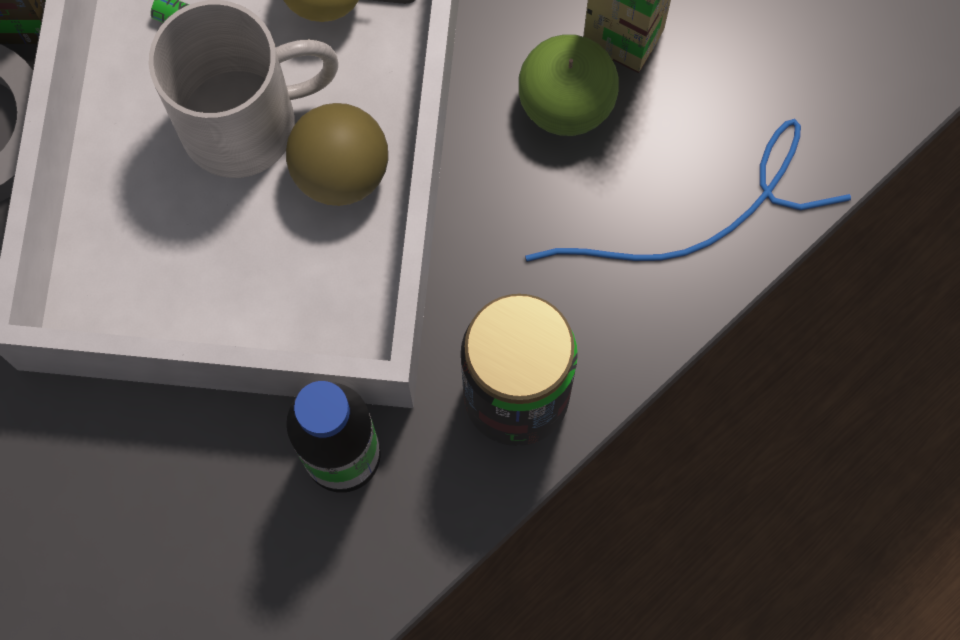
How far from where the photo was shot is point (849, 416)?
6.747 feet

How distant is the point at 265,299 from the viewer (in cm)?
115.4

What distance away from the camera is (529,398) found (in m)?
1.005

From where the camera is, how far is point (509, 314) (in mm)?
1016

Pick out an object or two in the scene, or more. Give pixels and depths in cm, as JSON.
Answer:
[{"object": "ball", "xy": [337, 154], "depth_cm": 111.1}]

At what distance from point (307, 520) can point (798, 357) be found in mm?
1076

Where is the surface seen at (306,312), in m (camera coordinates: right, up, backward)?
(-0.114, 0.005, -1.151)

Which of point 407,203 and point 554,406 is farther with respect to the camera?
point 407,203

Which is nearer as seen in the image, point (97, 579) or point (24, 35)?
point (97, 579)

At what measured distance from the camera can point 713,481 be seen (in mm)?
2038

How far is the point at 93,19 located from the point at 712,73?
42.5cm

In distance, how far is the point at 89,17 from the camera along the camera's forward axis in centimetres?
119.4

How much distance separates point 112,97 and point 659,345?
1.331 ft

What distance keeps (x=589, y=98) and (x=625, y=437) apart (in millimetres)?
965

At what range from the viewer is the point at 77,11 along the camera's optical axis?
1.163 m

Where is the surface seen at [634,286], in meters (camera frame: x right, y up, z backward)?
(0.102, 0.022, -1.158)

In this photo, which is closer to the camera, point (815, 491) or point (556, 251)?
point (556, 251)

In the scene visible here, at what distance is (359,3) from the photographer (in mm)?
1208
